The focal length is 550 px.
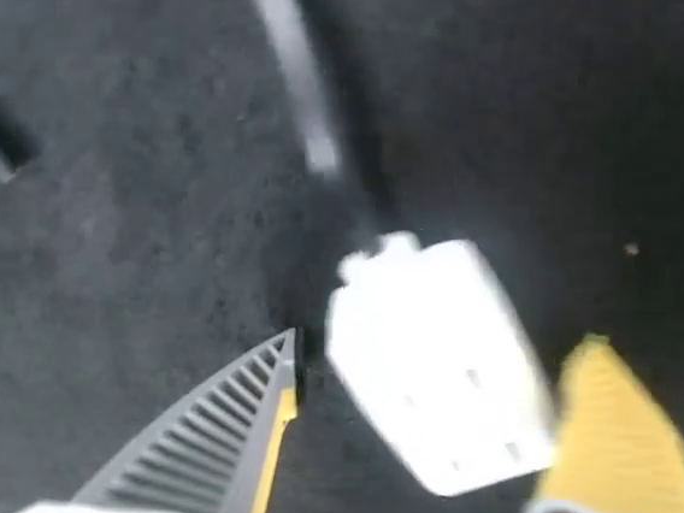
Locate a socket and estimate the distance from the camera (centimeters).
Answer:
(440, 378), 10.2 centimeters

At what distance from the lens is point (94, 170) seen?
0.099m

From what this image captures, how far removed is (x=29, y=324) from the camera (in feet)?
0.385

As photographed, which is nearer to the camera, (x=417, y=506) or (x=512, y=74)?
(x=512, y=74)

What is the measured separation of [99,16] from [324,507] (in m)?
0.126

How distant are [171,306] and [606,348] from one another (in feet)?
0.299

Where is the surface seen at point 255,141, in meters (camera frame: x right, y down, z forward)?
(-0.015, -0.020, 0.096)

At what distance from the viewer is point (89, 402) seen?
129 mm

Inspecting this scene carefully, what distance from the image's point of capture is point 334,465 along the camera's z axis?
138 mm

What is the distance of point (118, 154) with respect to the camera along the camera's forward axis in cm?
9.8

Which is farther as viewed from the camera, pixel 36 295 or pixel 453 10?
pixel 36 295

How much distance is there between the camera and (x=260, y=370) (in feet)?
0.352

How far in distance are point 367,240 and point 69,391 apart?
80mm

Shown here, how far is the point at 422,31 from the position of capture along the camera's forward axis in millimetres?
87

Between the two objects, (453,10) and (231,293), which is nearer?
(453,10)

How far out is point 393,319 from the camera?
101 millimetres

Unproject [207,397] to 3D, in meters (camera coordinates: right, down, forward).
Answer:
(-0.025, 0.026, 0.100)

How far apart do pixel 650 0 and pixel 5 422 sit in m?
0.159
